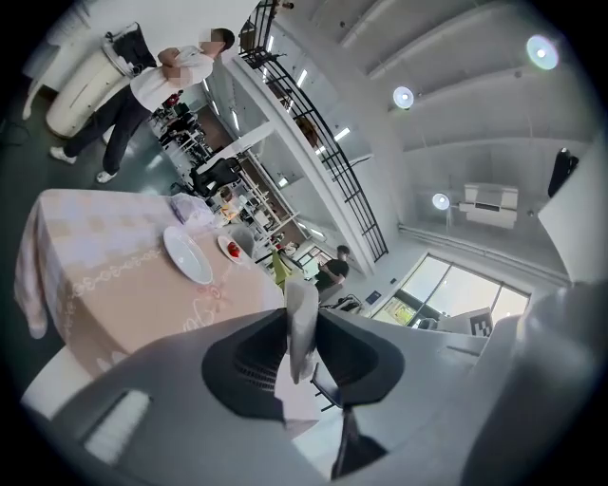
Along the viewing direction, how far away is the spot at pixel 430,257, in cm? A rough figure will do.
388 cm.

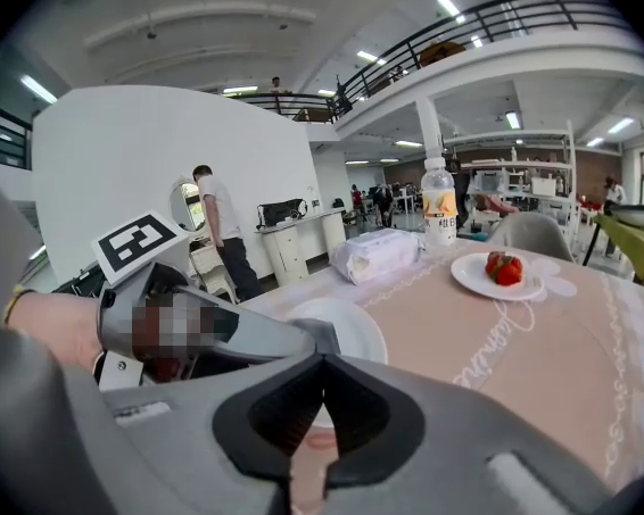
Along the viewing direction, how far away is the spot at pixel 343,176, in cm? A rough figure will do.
469 cm.

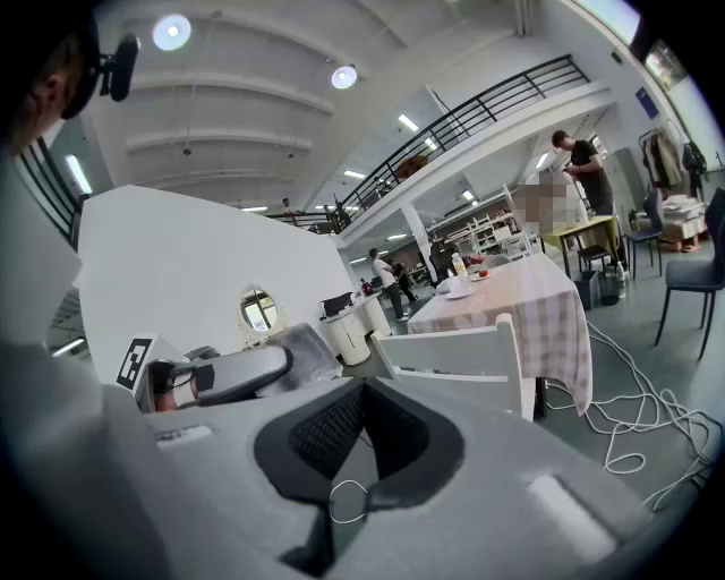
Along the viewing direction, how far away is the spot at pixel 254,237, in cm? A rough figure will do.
220 cm.

